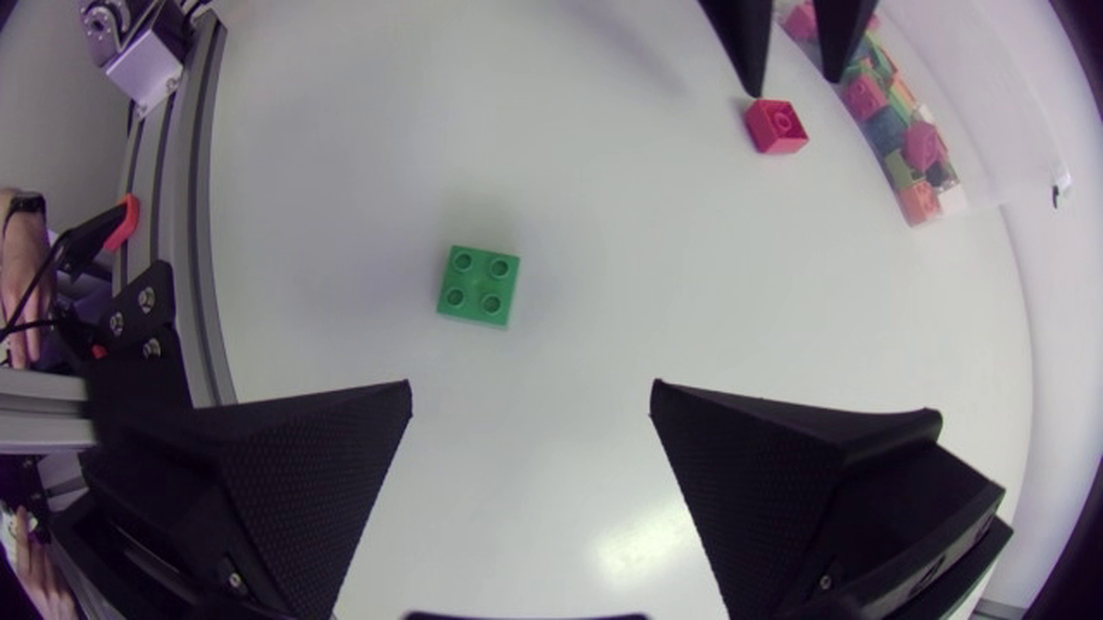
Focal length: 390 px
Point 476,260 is 2.0 centimetres above the table.
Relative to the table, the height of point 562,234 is 0.0 centimetres.
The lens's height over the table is 18.5 centimetres.
